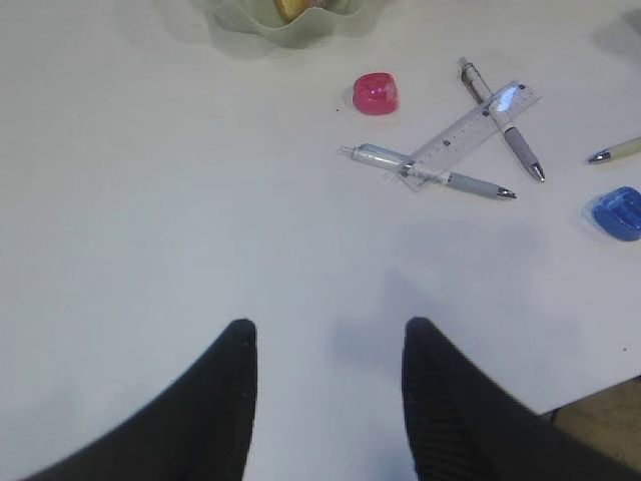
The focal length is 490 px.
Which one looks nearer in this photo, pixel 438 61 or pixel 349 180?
pixel 349 180

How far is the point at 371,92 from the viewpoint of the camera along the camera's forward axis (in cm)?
44.1

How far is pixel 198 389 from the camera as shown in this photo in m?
0.09

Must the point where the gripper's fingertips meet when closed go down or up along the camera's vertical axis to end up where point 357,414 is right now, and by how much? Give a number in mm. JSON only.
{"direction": "down", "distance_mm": 94}

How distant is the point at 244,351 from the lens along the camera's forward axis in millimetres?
101

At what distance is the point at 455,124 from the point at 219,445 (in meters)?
0.41

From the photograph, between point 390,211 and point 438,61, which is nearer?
point 390,211

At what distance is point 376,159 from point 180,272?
184 mm

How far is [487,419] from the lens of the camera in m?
0.08

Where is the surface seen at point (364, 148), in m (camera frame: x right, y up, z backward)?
(0.037, 0.065, -0.426)

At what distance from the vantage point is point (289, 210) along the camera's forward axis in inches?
15.82

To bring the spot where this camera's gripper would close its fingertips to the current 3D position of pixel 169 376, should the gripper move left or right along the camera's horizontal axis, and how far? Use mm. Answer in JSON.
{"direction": "left", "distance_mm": 105}

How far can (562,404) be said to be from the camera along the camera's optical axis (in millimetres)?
333

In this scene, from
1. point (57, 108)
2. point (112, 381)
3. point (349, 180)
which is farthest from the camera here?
point (57, 108)

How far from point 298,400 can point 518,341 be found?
160 mm

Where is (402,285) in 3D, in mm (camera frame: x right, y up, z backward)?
(61, -46, -371)

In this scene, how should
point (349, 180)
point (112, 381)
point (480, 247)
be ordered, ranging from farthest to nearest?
point (349, 180) > point (480, 247) > point (112, 381)

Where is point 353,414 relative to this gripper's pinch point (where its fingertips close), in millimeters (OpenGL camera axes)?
(19, -94, -207)

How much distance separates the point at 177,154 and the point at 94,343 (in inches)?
6.62

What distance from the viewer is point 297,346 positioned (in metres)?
0.35

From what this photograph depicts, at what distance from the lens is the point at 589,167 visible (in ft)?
1.40

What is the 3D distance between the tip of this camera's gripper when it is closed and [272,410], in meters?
0.23

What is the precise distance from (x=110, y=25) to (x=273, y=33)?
6.85 inches

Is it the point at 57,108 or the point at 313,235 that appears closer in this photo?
the point at 313,235

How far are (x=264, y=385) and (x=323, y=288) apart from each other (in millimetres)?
80

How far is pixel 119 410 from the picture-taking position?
328 mm

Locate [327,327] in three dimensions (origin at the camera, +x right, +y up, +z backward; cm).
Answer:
(0.4, -7.4, -35.5)
